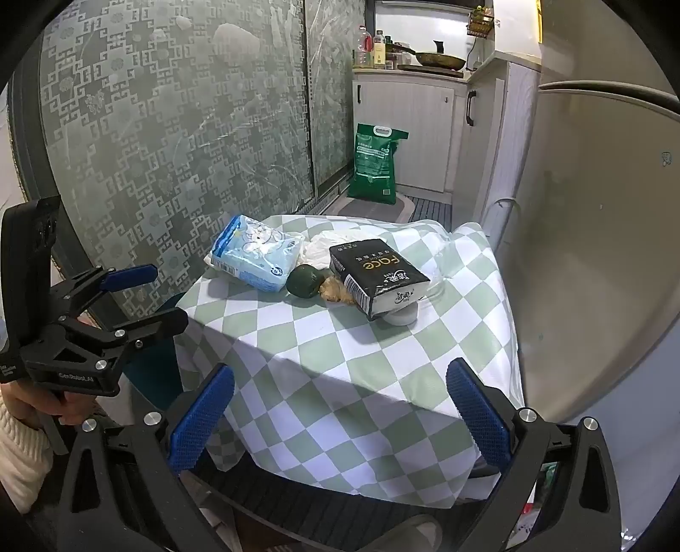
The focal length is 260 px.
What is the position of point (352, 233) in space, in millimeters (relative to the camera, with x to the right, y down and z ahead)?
(14, -57, 275)

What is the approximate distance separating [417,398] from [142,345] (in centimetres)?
16.6

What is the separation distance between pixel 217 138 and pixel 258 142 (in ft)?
0.558

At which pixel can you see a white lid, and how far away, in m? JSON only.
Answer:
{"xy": [402, 316], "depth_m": 0.196}

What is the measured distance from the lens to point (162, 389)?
0.433 metres

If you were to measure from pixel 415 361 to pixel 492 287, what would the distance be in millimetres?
108

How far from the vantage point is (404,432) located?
154 mm

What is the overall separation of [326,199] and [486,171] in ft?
2.917

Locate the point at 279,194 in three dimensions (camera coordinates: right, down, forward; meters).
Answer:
(-0.210, -0.321, 0.858)

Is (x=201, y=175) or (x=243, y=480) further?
(x=201, y=175)

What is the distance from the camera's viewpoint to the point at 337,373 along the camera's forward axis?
6.26 inches

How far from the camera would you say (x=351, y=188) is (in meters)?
1.351

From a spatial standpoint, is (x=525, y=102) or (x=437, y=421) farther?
(x=525, y=102)

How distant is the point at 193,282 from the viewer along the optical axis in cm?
59.3

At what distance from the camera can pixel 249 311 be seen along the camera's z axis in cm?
21.1

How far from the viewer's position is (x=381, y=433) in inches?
6.29

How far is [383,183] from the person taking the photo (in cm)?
126.6
